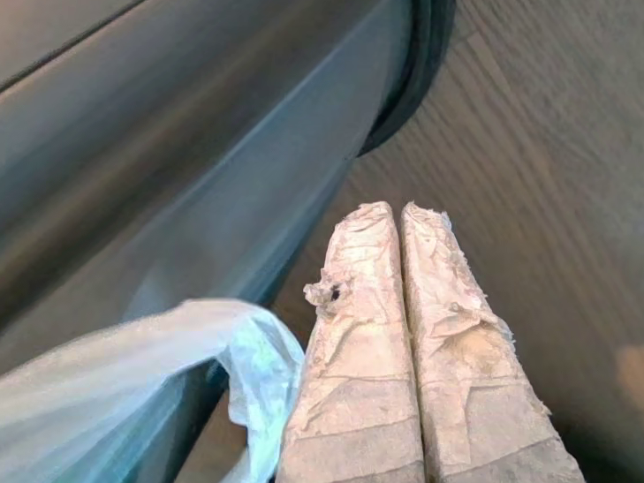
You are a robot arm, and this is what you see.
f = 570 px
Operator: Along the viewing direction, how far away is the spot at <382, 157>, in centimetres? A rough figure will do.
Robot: That's 38cm.
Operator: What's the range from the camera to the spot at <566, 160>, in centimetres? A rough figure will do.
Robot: I'd estimate 33cm.
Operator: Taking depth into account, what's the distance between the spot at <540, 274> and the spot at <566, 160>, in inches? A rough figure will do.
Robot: Roughly 4in.
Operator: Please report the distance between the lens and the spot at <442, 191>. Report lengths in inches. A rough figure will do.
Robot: The depth is 15in.
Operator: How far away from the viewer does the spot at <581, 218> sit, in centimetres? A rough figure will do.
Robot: It's roughly 35cm from the lens.
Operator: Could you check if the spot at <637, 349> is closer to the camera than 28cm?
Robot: no
